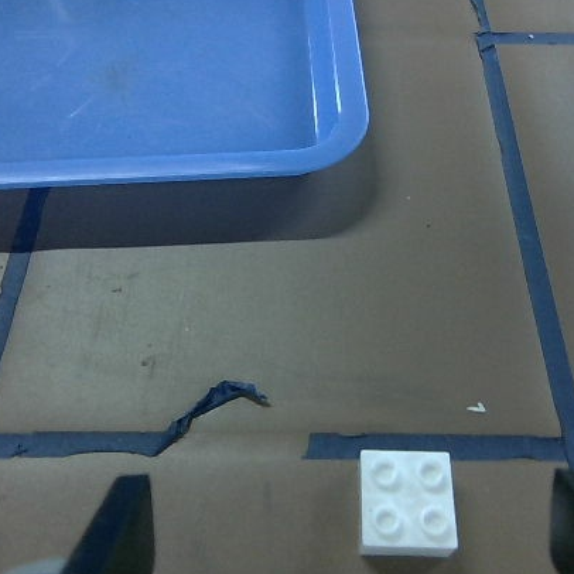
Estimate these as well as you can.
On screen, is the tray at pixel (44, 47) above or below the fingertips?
above
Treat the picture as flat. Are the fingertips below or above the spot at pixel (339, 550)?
above
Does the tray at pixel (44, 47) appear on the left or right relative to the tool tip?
left
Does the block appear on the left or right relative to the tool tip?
right
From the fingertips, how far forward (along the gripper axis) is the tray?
approximately 248 mm
